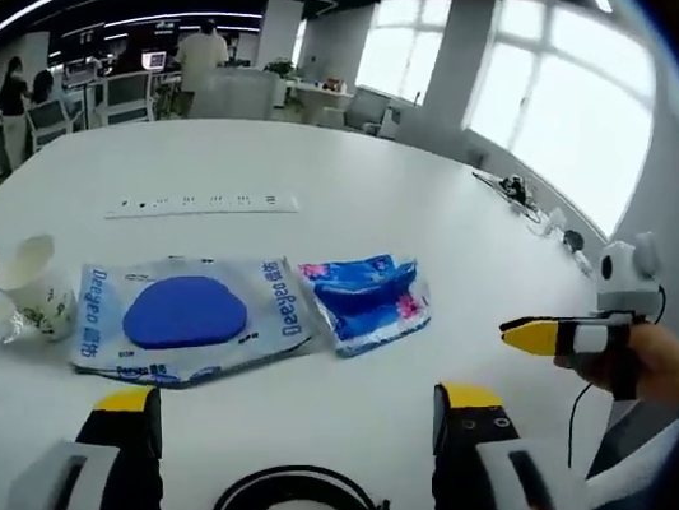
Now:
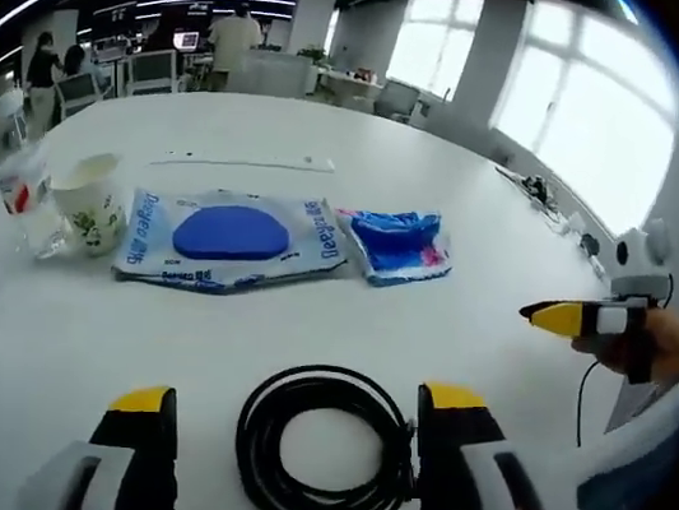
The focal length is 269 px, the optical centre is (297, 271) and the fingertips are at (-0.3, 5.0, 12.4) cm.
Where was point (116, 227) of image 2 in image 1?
[66, 314]
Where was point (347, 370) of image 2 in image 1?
[314, 467]
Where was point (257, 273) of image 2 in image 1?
[214, 365]
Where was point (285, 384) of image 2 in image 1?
[254, 484]
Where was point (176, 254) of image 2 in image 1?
[129, 344]
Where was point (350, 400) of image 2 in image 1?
[320, 493]
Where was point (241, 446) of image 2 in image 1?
out of view
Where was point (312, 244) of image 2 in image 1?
[272, 320]
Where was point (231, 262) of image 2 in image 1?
[186, 349]
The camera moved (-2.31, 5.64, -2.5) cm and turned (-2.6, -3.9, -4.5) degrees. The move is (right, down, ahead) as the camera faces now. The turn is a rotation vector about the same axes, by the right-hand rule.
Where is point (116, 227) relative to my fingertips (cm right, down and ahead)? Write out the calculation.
In image 1: (66, 314)
Lens distortion: too large to triangulate
Estimated depth ≈ 20.8 cm
Right of the camera ≈ -16.9 cm
Down from the camera ≈ -4.1 cm
From the fingertips = (right, down, depth) - fingertips = (-16.9, -4.1, 20.8) - (-0.3, 5.0, 12.4) = (-16.6, -9.1, 8.4) cm
Would the fingertips close on that exact spot? no
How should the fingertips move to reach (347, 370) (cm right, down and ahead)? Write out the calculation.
In image 1: (314, 467)
Lens distortion: too large to triangulate
Estimated depth ≈ 17.3 cm
Right of the camera ≈ 3.4 cm
Down from the camera ≈ 6.8 cm
From the fingertips = (right, down, depth) - fingertips = (3.4, 6.8, 17.3) - (-0.3, 5.0, 12.4) = (3.7, 1.8, 4.9) cm
Would the fingertips close on that exact spot? no
